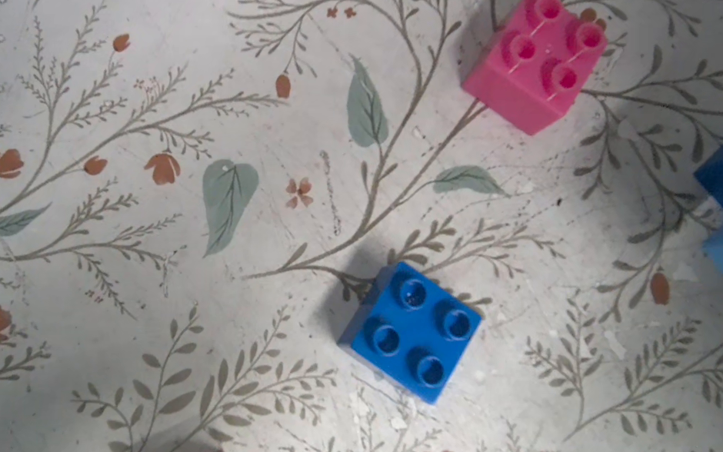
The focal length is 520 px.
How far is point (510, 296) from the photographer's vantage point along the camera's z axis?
0.202 metres

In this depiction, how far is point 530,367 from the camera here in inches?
7.85

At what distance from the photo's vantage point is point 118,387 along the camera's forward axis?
0.159 metres

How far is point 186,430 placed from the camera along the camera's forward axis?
163 mm

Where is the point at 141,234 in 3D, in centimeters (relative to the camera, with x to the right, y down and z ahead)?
(-7.7, 0.2, 17.0)

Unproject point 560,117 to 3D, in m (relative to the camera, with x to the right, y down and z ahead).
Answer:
(0.063, -0.033, 0.199)

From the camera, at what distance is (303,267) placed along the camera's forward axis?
18.4cm

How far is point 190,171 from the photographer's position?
0.585 feet

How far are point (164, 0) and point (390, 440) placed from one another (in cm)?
17.0

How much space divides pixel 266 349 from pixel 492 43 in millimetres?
136

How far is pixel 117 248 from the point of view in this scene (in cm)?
16.7

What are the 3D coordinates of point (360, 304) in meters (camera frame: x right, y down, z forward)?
(-0.002, 0.027, 0.187)

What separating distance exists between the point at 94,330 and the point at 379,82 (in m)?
0.133

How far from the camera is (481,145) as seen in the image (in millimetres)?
209

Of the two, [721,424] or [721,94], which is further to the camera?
[721,94]

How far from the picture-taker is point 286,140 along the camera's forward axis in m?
0.190

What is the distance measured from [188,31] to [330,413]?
13.9 centimetres

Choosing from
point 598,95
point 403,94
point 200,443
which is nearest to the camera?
point 200,443

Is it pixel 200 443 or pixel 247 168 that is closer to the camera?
pixel 200 443

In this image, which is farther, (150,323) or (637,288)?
(637,288)

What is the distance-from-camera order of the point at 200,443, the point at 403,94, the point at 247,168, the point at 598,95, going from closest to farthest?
1. the point at 200,443
2. the point at 247,168
3. the point at 403,94
4. the point at 598,95

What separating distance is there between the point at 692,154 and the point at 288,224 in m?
0.153

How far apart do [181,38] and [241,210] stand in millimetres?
64
